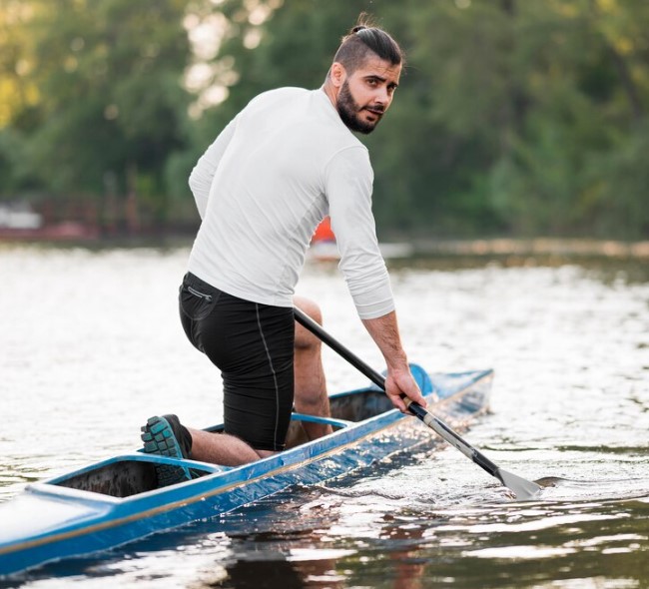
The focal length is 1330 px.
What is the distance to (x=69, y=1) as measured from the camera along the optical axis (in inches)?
3044

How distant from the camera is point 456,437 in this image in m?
6.92

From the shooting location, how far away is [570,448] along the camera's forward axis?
855 cm

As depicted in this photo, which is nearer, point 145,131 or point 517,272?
point 517,272

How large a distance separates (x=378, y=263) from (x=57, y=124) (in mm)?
68165

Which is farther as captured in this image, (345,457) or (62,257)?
(62,257)

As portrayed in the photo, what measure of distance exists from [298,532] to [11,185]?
7463cm

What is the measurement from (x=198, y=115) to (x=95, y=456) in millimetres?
58621

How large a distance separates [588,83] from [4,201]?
35029mm

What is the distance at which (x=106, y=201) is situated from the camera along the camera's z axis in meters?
66.0

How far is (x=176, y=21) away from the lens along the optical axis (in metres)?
74.0

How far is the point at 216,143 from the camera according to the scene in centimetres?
661

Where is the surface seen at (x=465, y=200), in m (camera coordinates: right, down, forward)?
(6.41, -4.28, 60.28)

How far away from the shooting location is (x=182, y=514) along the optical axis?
6105mm

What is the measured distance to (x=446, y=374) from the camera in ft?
33.3

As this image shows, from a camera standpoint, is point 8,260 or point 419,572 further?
point 8,260

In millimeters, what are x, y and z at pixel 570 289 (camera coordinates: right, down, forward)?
(4278, -95, 23109)

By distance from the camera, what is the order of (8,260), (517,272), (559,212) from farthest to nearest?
(559,212) > (8,260) > (517,272)

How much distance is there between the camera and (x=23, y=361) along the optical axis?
43.4ft

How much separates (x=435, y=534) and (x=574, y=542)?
0.64 metres

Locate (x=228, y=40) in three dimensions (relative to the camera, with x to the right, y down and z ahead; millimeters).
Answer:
(-4447, -11729, 61375)

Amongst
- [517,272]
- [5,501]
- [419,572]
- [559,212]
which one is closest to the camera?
[419,572]

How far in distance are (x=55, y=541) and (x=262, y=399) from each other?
1.35 meters
